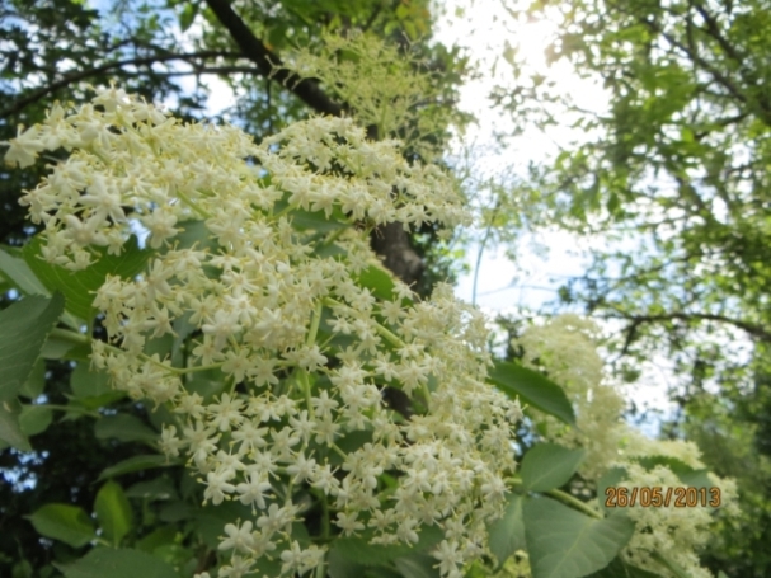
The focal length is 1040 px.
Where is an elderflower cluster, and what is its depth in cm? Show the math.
Position in the image: (381, 87)
Edges: (304, 47), (461, 125)
Apparent span = sqrt((461 - 304)^2 + (125 - 47)^2) = 175 px
Physical span ≈ 11.1 cm
Depth = focal length * physical span / apparent span = 1040 * 11.1 / 175 = 66.0 cm
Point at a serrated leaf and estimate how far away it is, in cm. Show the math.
Position in the image: (88, 276)
Edges: (38, 278), (144, 266)
Apparent span = sqrt((144 - 38)^2 + (278 - 266)^2) = 107 px
Physical span ≈ 4.3 cm
Depth = focal length * physical span / apparent span = 1040 * 4.3 / 107 = 41.8 cm
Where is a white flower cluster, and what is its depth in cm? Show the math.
Position in the image: (579, 388)
Edges: (553, 319), (606, 469)
Apparent span = sqrt((606 - 553)^2 + (469 - 319)^2) = 159 px
Physical span ≈ 10.0 cm
Depth = focal length * physical span / apparent span = 1040 * 10.0 / 159 = 65.4 cm
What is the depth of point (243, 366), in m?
0.410
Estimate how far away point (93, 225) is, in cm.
38.6
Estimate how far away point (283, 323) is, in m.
0.395
